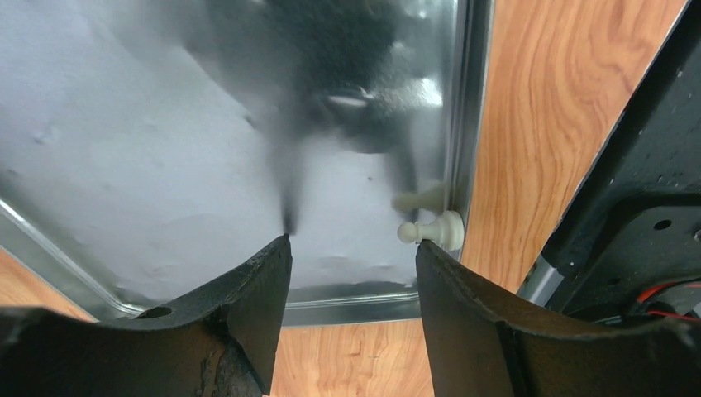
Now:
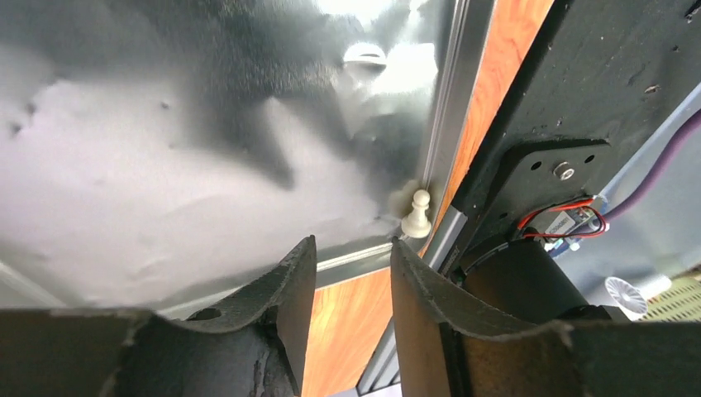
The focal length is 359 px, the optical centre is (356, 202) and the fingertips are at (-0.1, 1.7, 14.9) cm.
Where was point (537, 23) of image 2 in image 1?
[655, 43]
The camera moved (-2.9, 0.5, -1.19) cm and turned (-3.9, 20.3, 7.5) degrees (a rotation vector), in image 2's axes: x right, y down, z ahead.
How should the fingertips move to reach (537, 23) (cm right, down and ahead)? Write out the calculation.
Same point in image 1: (655, 43)
Lens distortion: small
With the camera's turn undone = (655, 43) rotated by (3.9, -20.3, -7.5) degrees = (469, 20)
Shift in x = 469 - 537 = -68 px
Pixels from centre = 469 - 356 = 113 px
Depth = (focal length · move right - pixels from centre · move ahead) / shift = (359 · (-2.9) - 113 · (-1.19)) / (-68) = (-1041.1 - (-134.47)) / (-68) = -906.63 / (-68) = 13.3 cm
Right of the camera = (x - centre x) · depth / focal length = (537 - 356) · 13.3 / 359 = 6.7 cm
Down from the camera = (y - centre y) · depth / focal length = (23 - 202) · 13.3 / 359 = -6.6 cm
From the fingertips = (right, down, depth) - fingertips = (6.7, -6.6, 13.3) - (-0.1, 1.7, 14.9) = (6.8, -8.3, -1.6) cm
Between the fingers? no
